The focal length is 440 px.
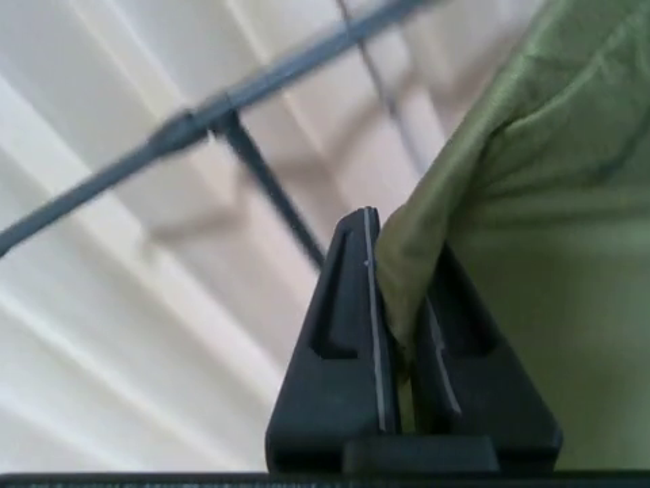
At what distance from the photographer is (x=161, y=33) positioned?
55.2cm

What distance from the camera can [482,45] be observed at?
580 mm

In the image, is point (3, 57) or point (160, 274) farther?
point (160, 274)

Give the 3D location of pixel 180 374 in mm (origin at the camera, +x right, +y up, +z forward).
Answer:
(-289, -262, 899)

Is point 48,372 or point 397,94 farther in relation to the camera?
point 48,372

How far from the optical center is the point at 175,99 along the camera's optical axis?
1.948ft

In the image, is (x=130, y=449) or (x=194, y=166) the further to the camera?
(x=130, y=449)

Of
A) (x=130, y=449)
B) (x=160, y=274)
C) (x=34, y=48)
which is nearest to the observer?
(x=34, y=48)

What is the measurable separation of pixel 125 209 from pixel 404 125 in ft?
1.434

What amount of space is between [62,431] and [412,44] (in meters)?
1.002

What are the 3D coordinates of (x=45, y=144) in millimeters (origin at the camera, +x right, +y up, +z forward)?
(-388, 138, 633)

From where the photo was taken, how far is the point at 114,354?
2.807 feet

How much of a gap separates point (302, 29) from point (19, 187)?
0.475 meters

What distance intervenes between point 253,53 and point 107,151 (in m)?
0.247

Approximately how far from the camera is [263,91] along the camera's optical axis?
0.423 m

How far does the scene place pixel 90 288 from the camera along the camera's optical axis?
2.541ft

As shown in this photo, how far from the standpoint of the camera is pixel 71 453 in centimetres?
97.1

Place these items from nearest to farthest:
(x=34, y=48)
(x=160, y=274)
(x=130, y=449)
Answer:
(x=34, y=48)
(x=160, y=274)
(x=130, y=449)

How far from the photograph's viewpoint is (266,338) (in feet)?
2.806

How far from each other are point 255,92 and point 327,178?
0.277 meters

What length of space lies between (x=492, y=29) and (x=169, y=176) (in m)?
0.496

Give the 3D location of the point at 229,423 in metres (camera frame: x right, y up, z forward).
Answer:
(-0.214, -0.402, 0.997)

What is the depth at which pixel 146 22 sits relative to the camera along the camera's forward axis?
21.39 inches
